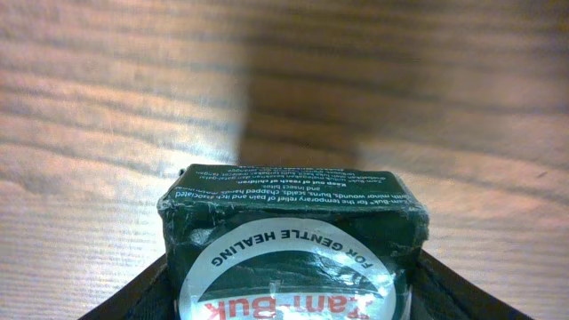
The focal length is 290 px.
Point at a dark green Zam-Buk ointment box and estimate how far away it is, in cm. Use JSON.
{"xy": [295, 240], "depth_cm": 6.8}
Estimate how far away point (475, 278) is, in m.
0.143
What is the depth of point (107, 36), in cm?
12.4
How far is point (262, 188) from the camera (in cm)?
7.4
